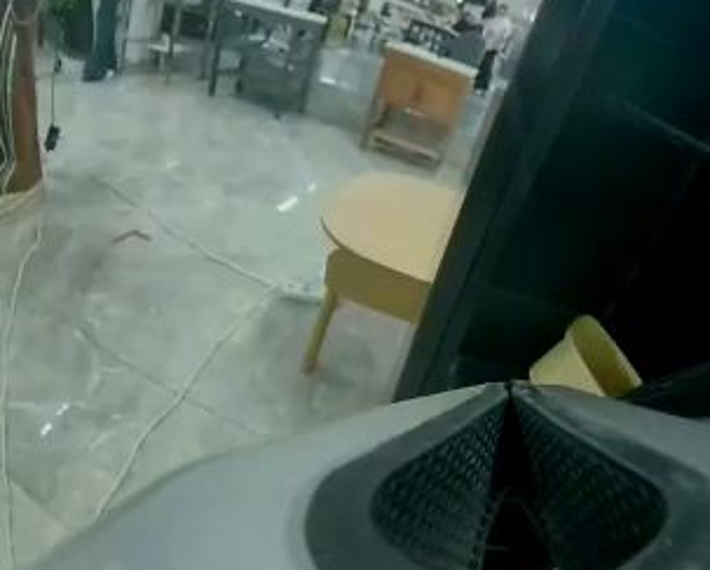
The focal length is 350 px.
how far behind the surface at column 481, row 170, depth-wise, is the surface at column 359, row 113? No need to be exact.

Something like 231 cm.

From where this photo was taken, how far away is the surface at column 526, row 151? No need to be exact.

Depth: 16 cm.

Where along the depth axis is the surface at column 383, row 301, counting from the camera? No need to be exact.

76 cm or so.

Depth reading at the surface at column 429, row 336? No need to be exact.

About 26 cm.

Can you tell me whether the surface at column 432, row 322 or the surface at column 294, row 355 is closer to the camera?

Should be the surface at column 432, row 322.

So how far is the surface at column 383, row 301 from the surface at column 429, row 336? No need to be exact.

Just about 50 cm.

